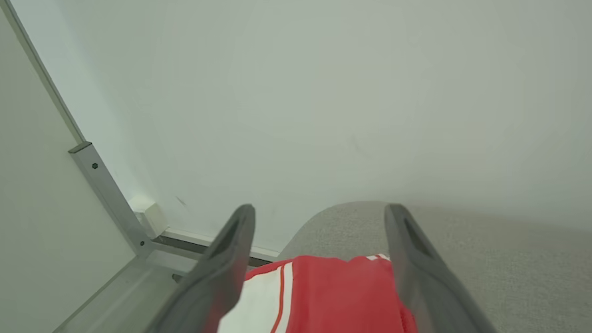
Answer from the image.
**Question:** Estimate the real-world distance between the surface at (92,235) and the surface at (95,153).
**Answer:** 0.181 m

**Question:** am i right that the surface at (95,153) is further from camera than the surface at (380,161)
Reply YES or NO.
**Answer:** YES

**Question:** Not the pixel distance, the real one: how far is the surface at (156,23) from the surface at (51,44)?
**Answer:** 0.242 m

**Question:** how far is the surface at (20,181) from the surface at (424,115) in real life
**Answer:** 0.701 m

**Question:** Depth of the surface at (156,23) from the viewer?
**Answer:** 0.580 m

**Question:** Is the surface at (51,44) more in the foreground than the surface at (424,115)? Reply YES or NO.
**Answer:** NO

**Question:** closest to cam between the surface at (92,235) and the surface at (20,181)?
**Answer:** the surface at (20,181)

